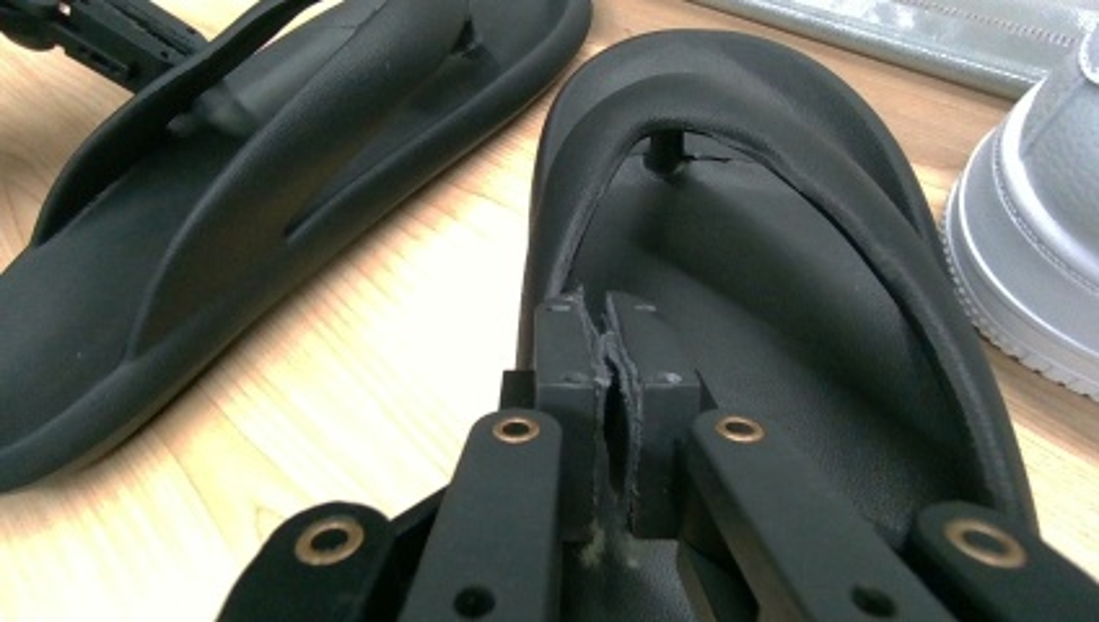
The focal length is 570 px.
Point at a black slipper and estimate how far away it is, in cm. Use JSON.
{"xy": [242, 169], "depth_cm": 16.3}
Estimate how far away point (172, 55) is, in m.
0.209
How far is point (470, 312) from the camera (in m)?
0.187
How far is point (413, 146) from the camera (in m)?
0.196
